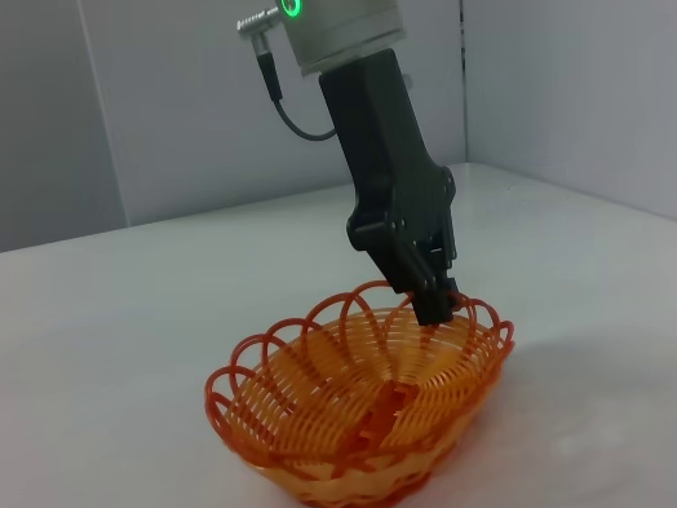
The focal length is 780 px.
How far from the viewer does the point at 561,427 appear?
36.9 centimetres

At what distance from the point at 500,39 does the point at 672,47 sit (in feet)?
0.763

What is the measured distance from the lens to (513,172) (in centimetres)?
83.7

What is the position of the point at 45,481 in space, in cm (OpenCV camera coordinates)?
(-13.8, 10.8, 36.9)

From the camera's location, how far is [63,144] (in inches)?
44.20

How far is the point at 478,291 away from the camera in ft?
1.758

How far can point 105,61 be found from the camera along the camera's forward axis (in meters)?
0.767

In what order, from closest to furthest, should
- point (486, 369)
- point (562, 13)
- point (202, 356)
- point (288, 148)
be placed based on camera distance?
point (486, 369), point (202, 356), point (562, 13), point (288, 148)

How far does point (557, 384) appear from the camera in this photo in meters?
0.406

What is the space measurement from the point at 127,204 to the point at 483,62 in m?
0.405

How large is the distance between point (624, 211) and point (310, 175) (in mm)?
337

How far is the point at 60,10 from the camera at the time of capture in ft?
3.505

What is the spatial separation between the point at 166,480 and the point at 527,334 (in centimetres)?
22.7

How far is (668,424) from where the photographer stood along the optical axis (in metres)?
0.362

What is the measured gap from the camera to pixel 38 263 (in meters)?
0.708

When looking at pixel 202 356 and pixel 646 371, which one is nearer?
pixel 646 371

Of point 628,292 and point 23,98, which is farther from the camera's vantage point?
point 23,98

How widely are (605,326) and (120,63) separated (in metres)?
0.532

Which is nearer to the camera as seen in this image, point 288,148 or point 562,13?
point 562,13

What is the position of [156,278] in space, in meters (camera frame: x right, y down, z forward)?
(-0.148, 0.020, 0.634)

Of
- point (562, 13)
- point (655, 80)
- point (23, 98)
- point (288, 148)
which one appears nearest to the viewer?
point (655, 80)

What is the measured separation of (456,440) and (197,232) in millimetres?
467

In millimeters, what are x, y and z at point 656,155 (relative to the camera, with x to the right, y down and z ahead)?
(255, -78, 638)
